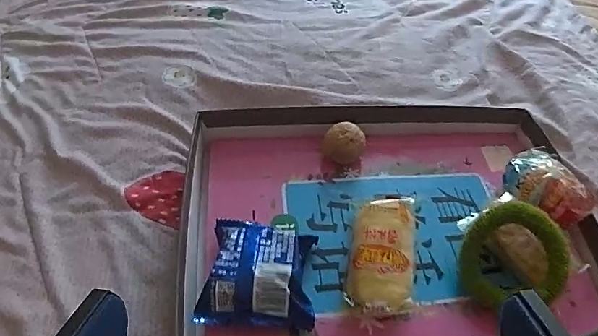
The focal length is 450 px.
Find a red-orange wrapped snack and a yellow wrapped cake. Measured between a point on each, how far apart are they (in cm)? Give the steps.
Red-orange wrapped snack: at (549, 184), depth ≈ 30.4 cm
Yellow wrapped cake: at (382, 255), depth ≈ 27.8 cm
Offset in the image plane ≈ 13.9 cm
Depth offset = 30.4 - 27.8 = 2.6 cm
Distance = √(offset in the image plane² + depth offset²) = √(13.9² + 2.6²) = 14.1 cm
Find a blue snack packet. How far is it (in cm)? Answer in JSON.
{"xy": [255, 274], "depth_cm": 26.3}
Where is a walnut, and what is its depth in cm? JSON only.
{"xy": [343, 143], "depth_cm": 35.6}
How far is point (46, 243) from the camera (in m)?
0.291
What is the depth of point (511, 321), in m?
0.106
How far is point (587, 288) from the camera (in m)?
0.292
